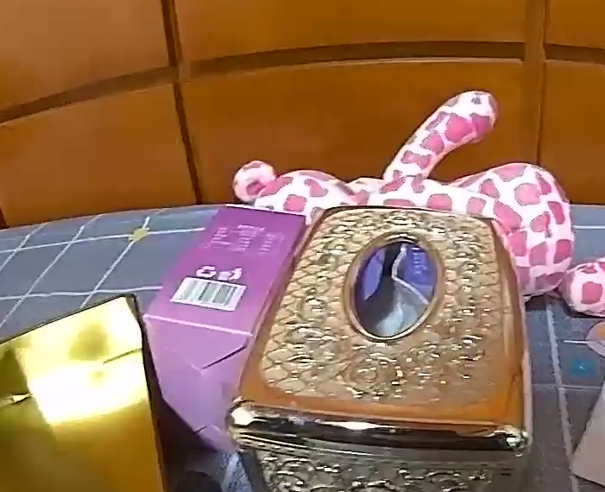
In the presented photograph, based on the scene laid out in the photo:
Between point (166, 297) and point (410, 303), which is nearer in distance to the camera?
point (410, 303)

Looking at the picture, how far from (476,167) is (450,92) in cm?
8.7

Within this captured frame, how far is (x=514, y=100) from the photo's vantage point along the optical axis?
0.49 m

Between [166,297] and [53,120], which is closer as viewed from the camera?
[166,297]

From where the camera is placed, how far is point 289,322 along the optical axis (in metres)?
0.23

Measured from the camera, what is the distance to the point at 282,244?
0.31 meters

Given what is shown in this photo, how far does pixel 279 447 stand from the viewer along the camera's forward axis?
0.620 ft

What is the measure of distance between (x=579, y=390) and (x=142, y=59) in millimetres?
566

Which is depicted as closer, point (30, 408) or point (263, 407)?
point (263, 407)

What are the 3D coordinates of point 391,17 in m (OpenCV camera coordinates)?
(0.076, -0.229, 0.486)

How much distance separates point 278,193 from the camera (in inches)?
14.57

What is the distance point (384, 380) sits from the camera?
0.19 meters

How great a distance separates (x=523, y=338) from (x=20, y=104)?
726 millimetres

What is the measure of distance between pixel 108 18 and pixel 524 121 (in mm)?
493

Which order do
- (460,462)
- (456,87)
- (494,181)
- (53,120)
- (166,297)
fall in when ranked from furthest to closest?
(53,120) → (456,87) → (494,181) → (166,297) → (460,462)

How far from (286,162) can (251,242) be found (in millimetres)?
301

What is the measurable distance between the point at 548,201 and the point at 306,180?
165 millimetres

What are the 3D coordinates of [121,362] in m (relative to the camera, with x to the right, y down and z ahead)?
(-0.146, 0.085, 0.390)

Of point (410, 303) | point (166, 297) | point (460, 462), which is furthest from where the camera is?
point (166, 297)

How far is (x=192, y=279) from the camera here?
0.28 metres

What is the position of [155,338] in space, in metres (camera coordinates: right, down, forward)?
(-0.077, 0.045, 0.263)

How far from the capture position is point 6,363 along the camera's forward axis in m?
0.38

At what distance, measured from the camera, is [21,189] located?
737 millimetres
